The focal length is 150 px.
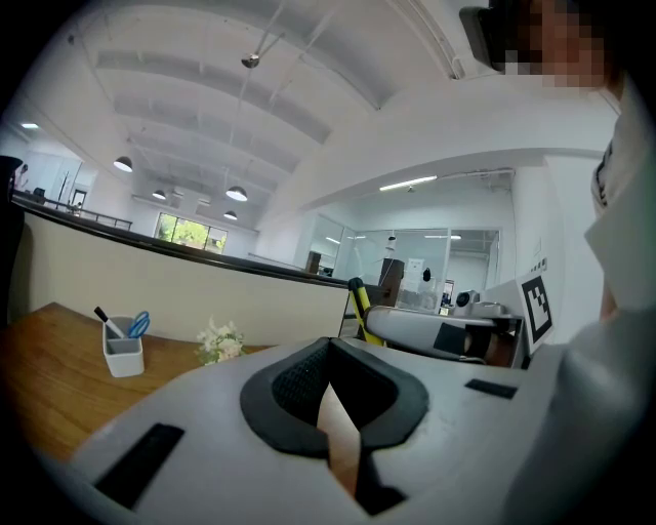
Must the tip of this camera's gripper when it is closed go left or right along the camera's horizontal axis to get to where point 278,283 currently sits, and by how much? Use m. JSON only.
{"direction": "left", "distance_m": 0.206}

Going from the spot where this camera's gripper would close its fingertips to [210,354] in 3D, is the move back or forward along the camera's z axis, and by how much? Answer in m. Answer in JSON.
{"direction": "forward", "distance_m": 0.161}

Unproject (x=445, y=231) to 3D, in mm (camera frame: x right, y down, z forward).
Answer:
(2208, -590, 2529)

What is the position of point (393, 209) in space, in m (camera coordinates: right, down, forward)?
(1.476, -1.224, 3.359)

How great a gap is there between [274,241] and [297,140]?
8.432ft

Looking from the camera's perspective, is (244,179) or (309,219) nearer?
(309,219)

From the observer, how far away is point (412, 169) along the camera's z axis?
1.295 m

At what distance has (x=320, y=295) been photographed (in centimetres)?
69.9

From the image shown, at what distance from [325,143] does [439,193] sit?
2478mm

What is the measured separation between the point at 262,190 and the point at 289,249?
267.3 centimetres

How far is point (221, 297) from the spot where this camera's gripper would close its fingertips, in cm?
50.0

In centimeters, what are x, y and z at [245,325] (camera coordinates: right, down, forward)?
(-30.0, 22.6, 48.8)

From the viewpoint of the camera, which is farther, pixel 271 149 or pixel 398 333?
pixel 271 149

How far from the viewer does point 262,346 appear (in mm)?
517

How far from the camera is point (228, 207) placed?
16.390 ft

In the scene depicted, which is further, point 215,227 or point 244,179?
point 215,227

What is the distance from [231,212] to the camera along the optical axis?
16.386 ft

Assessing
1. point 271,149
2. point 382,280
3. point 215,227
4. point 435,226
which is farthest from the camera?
point 215,227

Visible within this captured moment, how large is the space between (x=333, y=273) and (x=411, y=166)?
3.077 metres

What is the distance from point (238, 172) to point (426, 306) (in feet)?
19.411

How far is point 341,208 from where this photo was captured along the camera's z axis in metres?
3.861

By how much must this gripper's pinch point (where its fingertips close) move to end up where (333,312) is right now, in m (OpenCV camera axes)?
(0.011, 0.199, 0.643)

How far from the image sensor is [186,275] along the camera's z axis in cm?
37.6

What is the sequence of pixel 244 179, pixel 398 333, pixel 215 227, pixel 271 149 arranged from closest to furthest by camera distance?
pixel 398 333 → pixel 271 149 → pixel 244 179 → pixel 215 227

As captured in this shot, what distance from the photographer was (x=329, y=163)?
2399 mm

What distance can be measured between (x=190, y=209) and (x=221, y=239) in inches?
62.42

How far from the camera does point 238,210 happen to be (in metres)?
5.208
